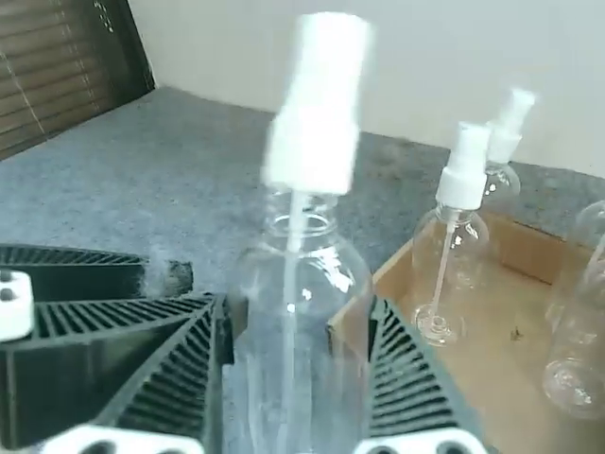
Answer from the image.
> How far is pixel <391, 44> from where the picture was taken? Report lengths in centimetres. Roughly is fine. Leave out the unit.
43
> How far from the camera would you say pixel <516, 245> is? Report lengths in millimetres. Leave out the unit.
305
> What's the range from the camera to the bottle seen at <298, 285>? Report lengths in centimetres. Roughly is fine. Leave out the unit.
11
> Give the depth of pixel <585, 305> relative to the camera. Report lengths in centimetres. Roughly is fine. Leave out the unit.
29
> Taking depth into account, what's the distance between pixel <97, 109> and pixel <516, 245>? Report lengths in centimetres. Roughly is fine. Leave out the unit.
62
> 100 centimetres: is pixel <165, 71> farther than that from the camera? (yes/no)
No.
